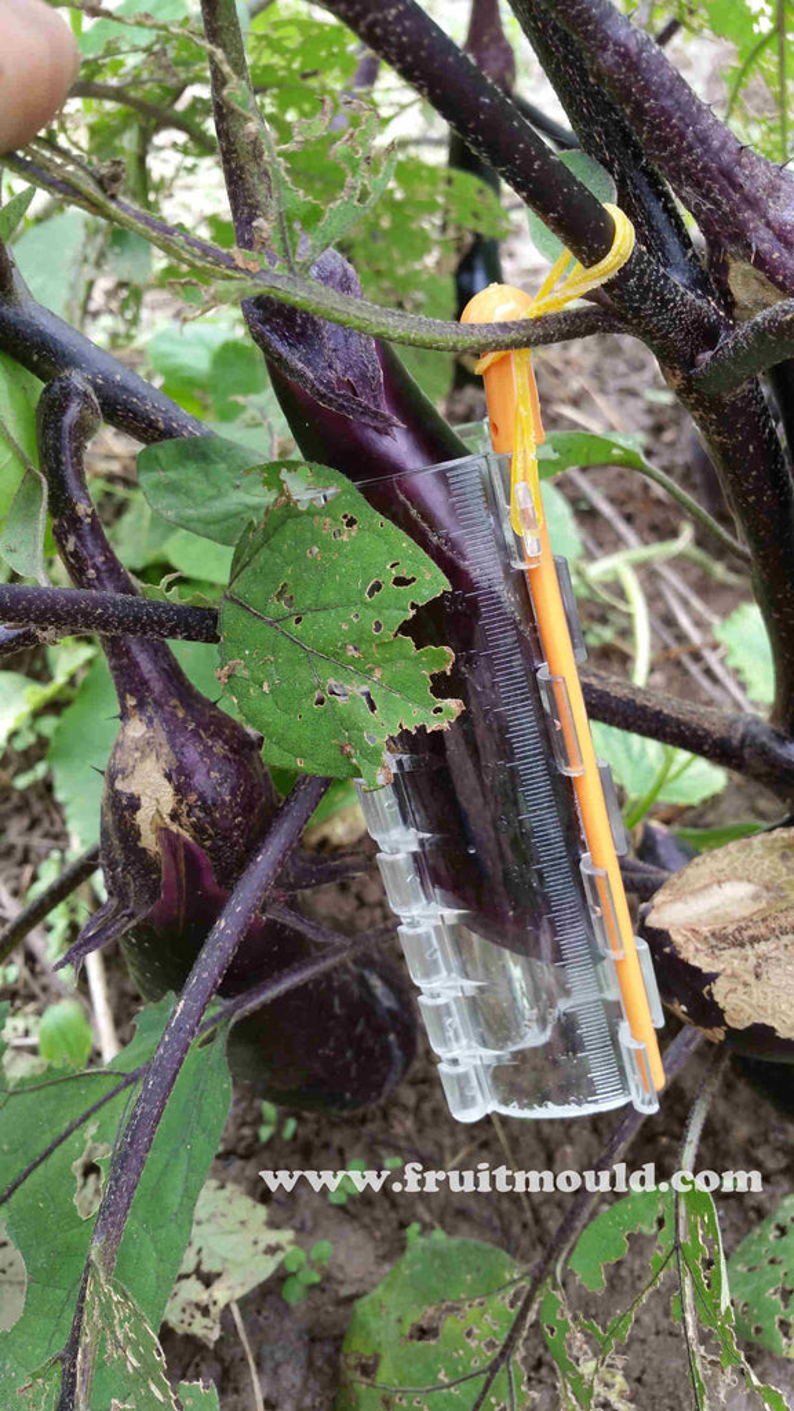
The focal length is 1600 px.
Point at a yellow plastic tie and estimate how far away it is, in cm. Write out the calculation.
Position in the image: (523, 357)
Opposite edges: (512, 524), (605, 204)
Apparent span = sqrt((605 - 512)^2 + (524 - 204)^2) = 333 px
Physical span: about 8.1 cm
Depth = focal length * physical span / apparent span = 1600 * 8.1 / 333 = 38.9 cm
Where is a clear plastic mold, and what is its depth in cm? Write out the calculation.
Position in the image: (501, 842)
Opposite edges: (455, 465), (534, 1114)
Apparent span = sqrt((534 - 455)^2 + (1114 - 465)^2) = 654 px
Physical span: about 18.6 cm
Depth = focal length * physical span / apparent span = 1600 * 18.6 / 654 = 45.5 cm
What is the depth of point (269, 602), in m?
0.43
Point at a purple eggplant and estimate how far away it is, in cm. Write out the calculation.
Position in the image: (204, 839)
Opposite edges: (46, 389), (323, 1105)
Apparent span = sqrt((323 - 46)^2 + (1105 - 389)^2) = 768 px
Physical span: about 22.7 cm
Depth = focal length * physical span / apparent span = 1600 * 22.7 / 768 = 47.3 cm
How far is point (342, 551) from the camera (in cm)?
41.8
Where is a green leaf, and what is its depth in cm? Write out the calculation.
Position in the image: (328, 627)
Opposite edges: (305, 466), (348, 776)
Apparent span = sqrt((348 - 305)^2 + (776 - 466)^2) = 313 px
Physical span: about 8.3 cm
Depth = focal length * physical span / apparent span = 1600 * 8.3 / 313 = 42.4 cm
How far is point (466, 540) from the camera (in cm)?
43.4
